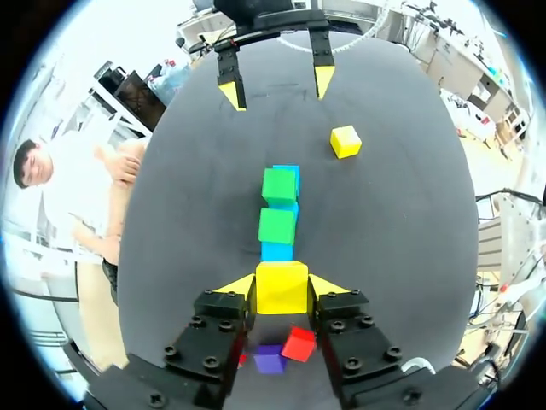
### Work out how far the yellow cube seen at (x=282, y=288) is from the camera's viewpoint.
9.6 cm

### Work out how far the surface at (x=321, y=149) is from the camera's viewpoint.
24.1 cm

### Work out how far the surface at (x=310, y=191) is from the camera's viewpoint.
22.7 cm

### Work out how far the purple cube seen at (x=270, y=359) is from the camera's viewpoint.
15.1 cm

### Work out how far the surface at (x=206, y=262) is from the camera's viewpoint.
22.2 cm

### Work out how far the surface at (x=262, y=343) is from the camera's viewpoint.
18.3 cm

